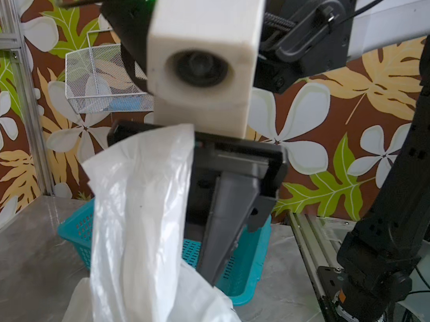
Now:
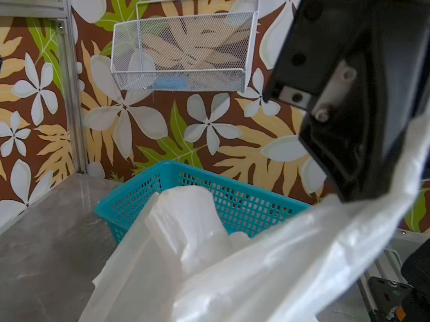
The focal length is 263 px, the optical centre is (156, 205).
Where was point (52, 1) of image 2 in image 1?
[4, 33]
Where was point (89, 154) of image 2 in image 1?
[54, 176]
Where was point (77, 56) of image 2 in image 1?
[34, 83]
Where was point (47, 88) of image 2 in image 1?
[6, 116]
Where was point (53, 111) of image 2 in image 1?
[13, 137]
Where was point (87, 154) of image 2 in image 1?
[53, 176]
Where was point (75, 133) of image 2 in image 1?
[38, 156]
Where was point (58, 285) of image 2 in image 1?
[25, 310]
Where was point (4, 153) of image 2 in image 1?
out of view
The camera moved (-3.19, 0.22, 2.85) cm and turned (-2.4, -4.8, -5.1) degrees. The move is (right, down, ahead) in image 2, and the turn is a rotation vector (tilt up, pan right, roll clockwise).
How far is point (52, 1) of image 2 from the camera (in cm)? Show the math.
Same point in image 1: (4, 33)
Lens distortion: small, but non-square pixels can throw off triangulation
Depth by eye ≈ 58.2 cm
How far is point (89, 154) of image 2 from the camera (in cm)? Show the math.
Same point in image 1: (54, 176)
Lens distortion: small
With the camera's turn undone = (54, 176) rotated by (2.4, 4.8, 5.1) degrees = (81, 158)
Parallax in x = 81 - 89 = -8 px, too small to triangulate
Depth by eye ≈ 83.2 cm
